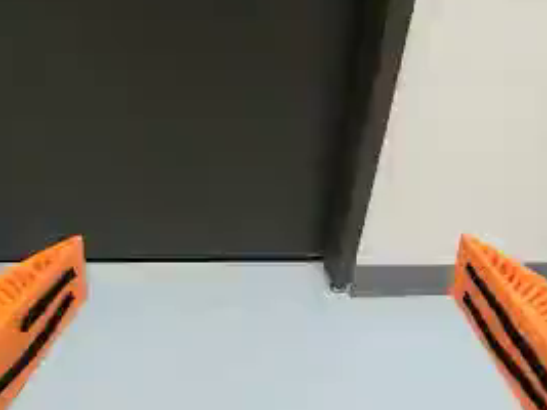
the spot at (455, 175) depth from viewpoint	873mm
the spot at (107, 277) depth from viewpoint	1056mm
the spot at (461, 281) depth from viewpoint	185mm
the spot at (142, 52) depth from viewpoint	737mm
